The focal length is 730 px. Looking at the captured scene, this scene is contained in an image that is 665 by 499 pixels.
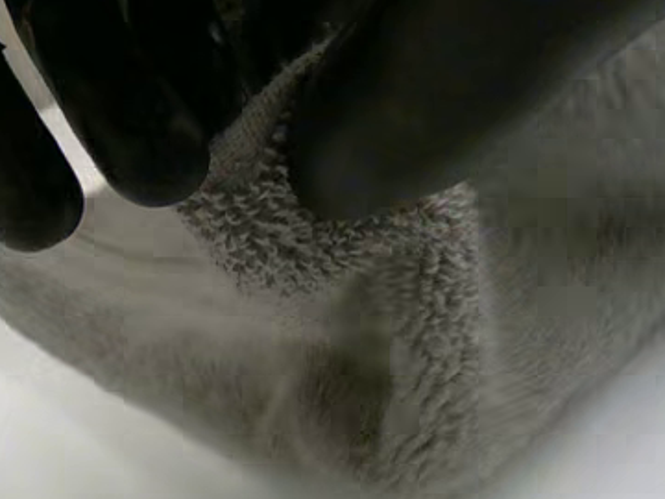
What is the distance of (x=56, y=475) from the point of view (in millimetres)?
288

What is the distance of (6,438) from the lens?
31.4 centimetres

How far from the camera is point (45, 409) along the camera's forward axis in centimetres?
32.5

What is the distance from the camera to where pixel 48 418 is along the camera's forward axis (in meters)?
0.319

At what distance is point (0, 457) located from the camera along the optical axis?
1.000 feet

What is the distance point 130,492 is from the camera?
271mm
